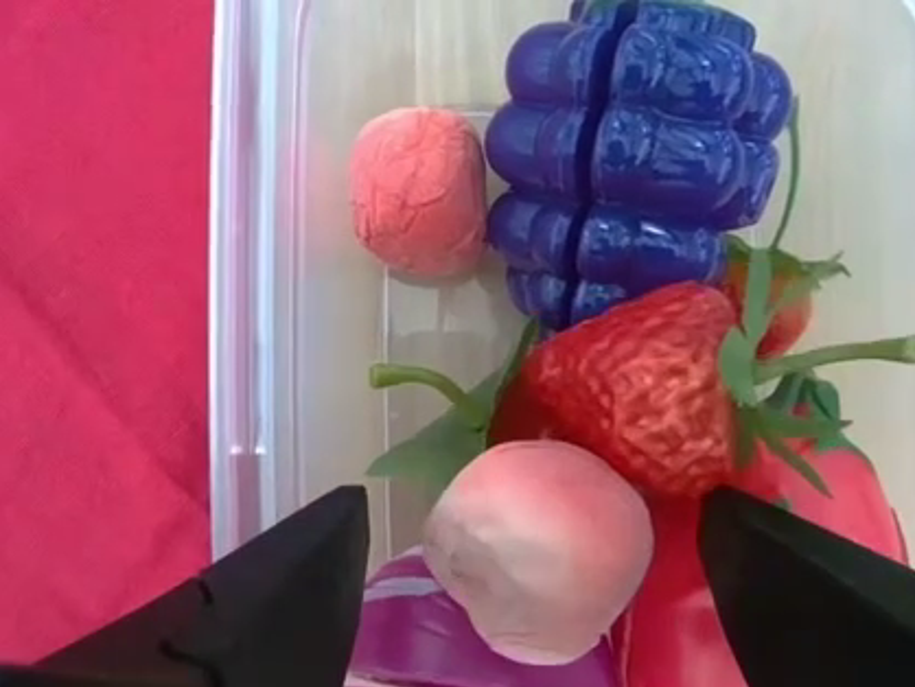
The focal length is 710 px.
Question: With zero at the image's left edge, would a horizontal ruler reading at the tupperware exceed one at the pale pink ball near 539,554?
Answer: No.

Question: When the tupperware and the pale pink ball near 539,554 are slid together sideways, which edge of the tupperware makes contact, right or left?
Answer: Right.

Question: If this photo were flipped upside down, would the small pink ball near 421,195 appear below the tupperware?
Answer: Yes.

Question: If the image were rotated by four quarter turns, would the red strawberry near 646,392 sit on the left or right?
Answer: Right.

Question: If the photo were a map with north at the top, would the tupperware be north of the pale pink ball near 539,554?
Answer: Yes.

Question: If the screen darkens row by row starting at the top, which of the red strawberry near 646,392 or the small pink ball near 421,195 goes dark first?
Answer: The small pink ball.

